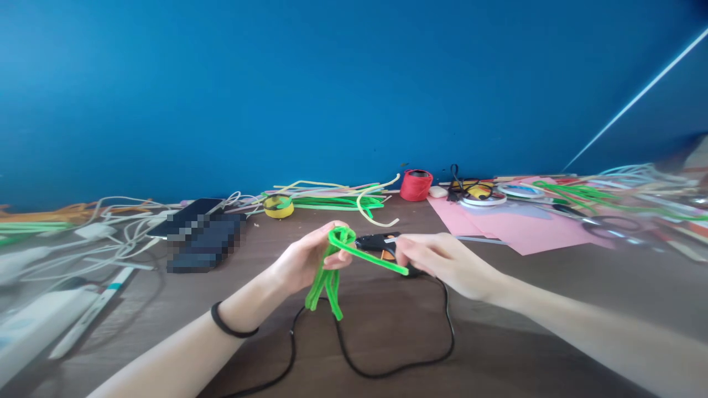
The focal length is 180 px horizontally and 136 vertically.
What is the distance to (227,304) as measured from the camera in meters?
0.178

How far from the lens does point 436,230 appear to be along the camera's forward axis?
0.356 m

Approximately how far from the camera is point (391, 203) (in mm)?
454

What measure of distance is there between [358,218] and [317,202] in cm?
12.3

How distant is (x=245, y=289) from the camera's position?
18.7cm

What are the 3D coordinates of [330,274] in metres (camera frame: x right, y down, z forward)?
(-0.020, 0.115, 0.208)

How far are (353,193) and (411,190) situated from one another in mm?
143

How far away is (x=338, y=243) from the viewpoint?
0.171 metres

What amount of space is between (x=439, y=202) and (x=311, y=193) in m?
0.323

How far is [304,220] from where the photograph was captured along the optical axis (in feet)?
1.336

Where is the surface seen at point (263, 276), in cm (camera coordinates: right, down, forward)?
(-9.2, 11.1, 19.3)

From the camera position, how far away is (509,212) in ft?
1.290

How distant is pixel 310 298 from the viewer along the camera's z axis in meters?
0.208

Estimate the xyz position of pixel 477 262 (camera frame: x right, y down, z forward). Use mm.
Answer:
(117, 74, 159)

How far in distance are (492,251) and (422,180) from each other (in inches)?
8.66

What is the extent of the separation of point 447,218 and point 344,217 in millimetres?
226

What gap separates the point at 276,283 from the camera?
186mm
